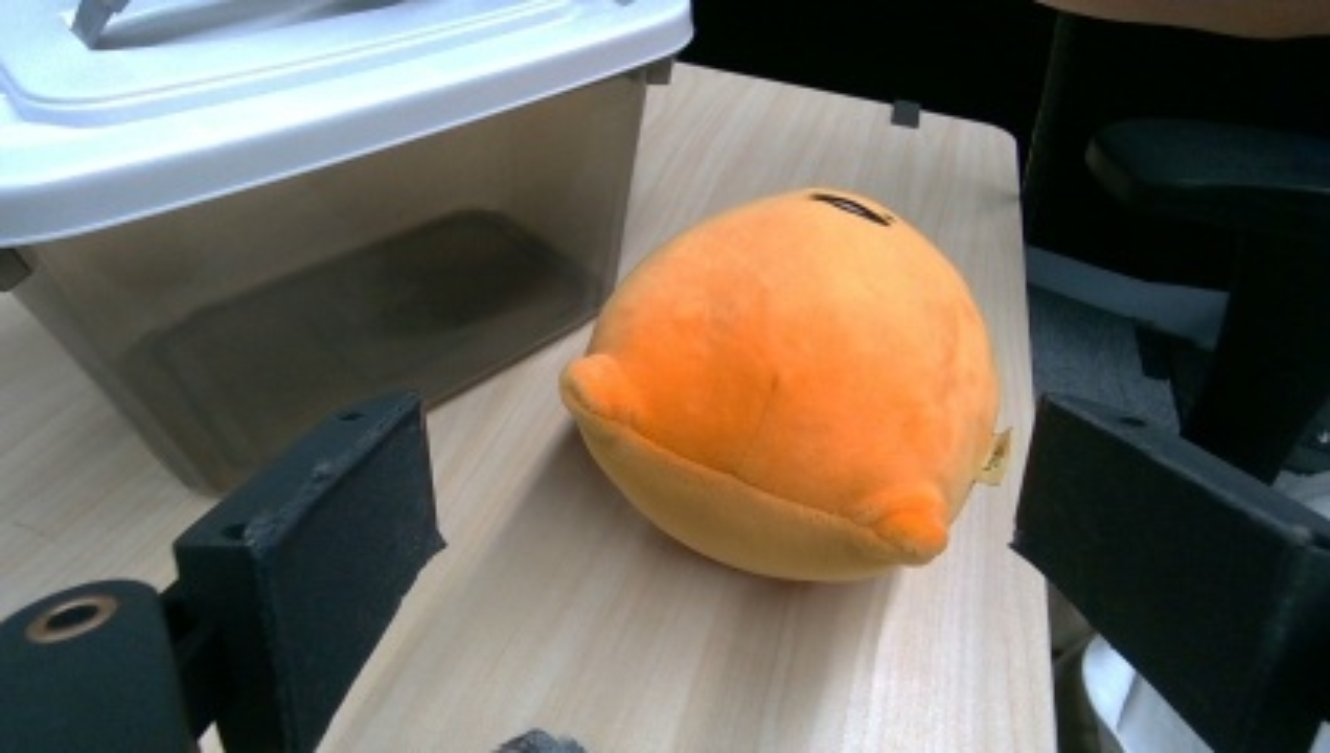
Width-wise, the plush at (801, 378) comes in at 11 cm.
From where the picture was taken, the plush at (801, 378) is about 17 cm away.
